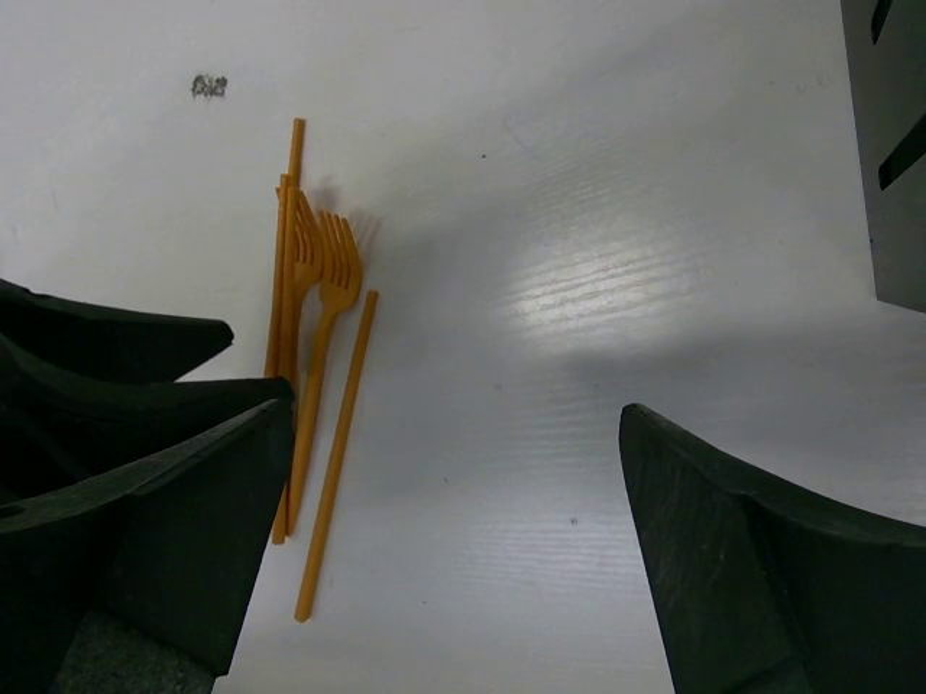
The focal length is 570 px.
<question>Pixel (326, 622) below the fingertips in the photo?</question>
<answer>Yes.</answer>
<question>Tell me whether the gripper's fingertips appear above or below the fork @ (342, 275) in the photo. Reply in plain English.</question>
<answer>In the photo, the gripper's fingertips are below the fork @ (342, 275).</answer>
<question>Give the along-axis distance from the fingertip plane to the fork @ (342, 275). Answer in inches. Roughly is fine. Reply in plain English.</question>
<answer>The approach-axis offset between the TCP and the fork @ (342, 275) is 5 inches.</answer>
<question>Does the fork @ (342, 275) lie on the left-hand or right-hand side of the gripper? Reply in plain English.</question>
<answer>Measured against the claw, the fork @ (342, 275) lies left.</answer>
